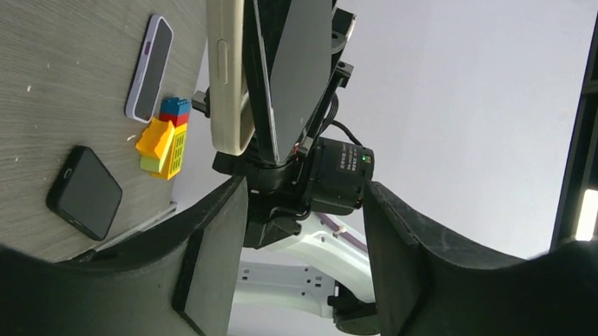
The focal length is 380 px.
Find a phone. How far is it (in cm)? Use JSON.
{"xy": [86, 193], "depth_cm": 43.2}
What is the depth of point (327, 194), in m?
0.32
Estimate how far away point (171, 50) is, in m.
0.64
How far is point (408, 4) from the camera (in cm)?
90.5
